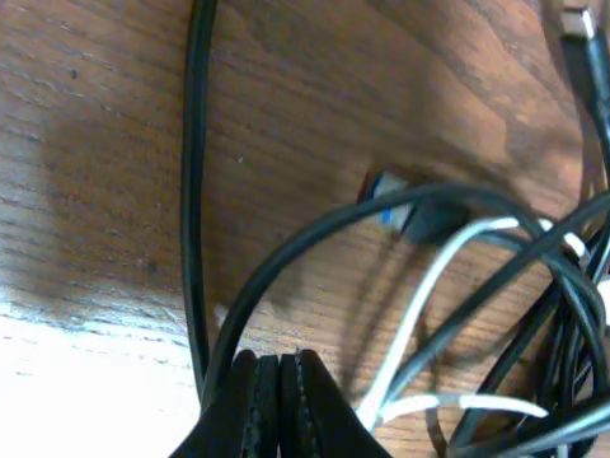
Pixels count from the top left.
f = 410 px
The depth of the spot at pixel (484, 204) is 12.5 cm.
The depth of the spot at pixel (552, 347) is 15.6 cm.
The depth of the spot at pixel (369, 228) is 11.5 cm.
The depth of the spot at pixel (88, 154) is 8.4 cm.
The depth of the spot at pixel (242, 43) is 8.9 cm.
The depth of the spot at pixel (20, 79) is 7.6 cm.
Seen from the camera, the spot at pixel (9, 59) lies at a depth of 7.4 cm.
The Euclidean distance from the spot at pixel (369, 228) to the spot at pixel (88, 154) measures 7.2 cm.
